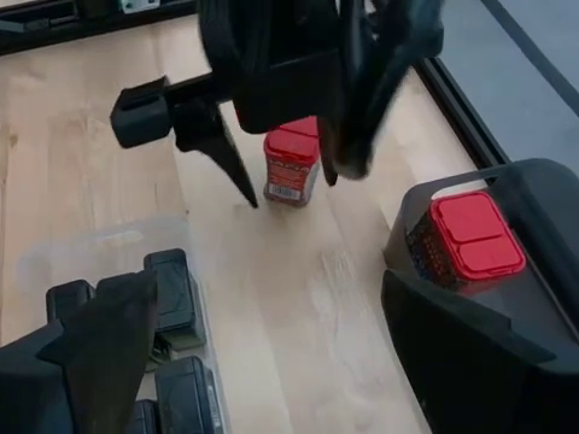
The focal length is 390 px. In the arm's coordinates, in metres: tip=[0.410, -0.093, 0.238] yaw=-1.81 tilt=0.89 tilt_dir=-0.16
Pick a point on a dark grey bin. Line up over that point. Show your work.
Dark grey bin: pixel (557, 229)
Spot straight below the gripper: (278, 388)
Gap right in the image ≈ 0.233 m
Gap up in the image ≈ 0.111 m
Image right, in the arm's axes = (cos(yaw), sin(yaw)) = (cos(-1.81), sin(-1.81)) = (-0.237, -0.972)
Image up, in the arm's axes = (-sin(yaw), cos(yaw)) = (0.972, -0.237)
Move = gap right × image right + gap up × image up = 0.233 × (-0.237, -0.972) + 0.111 × (0.972, -0.237) = (0.053, -0.253) m
Goal = tip + move = (0.410, -0.093) + (0.053, -0.253) = (0.463, -0.346) m
Length of the move = √(0.053² + (-0.253)²) = 0.258 m
Lined up already (within 0.02 m)? 0.258 ≥ 0.02, so no
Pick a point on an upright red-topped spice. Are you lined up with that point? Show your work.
Upright red-topped spice: pixel (294, 162)
Spot straight below the gripper: (278, 388)
Gap right in the image ≈ 0.023 m
Gap up in the image ≈ 0.167 m
Image right, in the arm's axes = (cos(yaw), sin(yaw)) = (cos(-1.81), sin(-1.81)) = (-0.237, -0.972)
Image up, in the arm's axes = (-sin(yaw), cos(yaw)) = (0.972, -0.237)
Move = gap right × image right + gap up × image up = 0.023 × (-0.237, -0.972) + 0.167 × (0.972, -0.237) = (0.157, -0.062) m
Goal = tip + move = (0.410, -0.093) + (0.157, -0.062) = (0.567, -0.155) m
Length of the move = √(0.157² + (-0.062)²) = 0.169 m
Lined up (within 0.02 m)? 0.169 ≥ 0.02, so no
